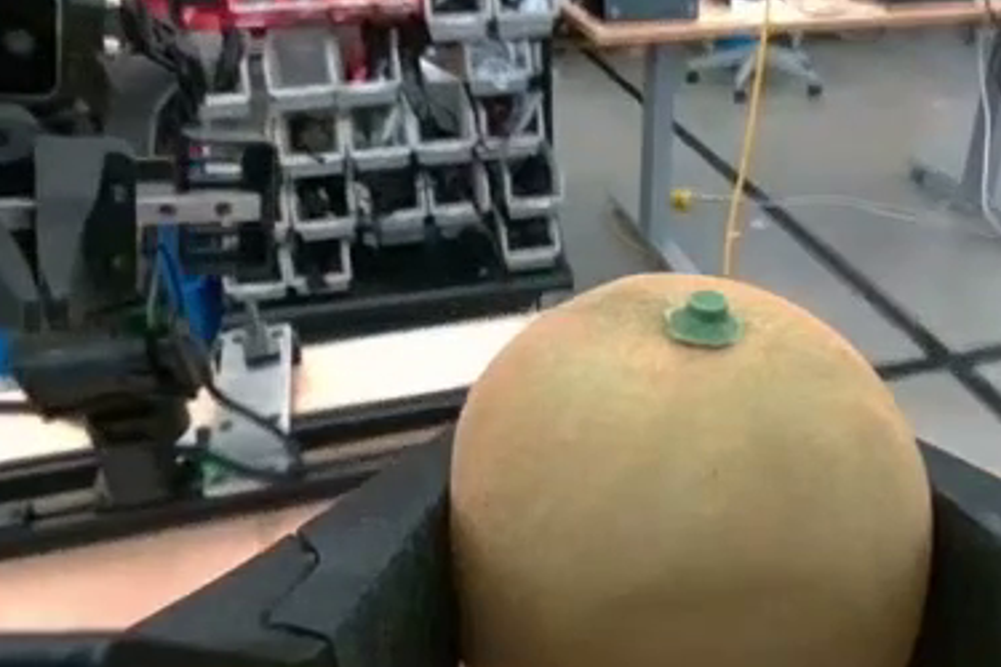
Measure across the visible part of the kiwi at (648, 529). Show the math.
Real size ≈ 4.6 cm
Endpoints: (452, 529), (932, 529)
Size in the image = 932 - 452 = 480 px
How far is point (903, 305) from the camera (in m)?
2.455
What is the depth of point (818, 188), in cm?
318.5
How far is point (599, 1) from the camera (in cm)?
206.3
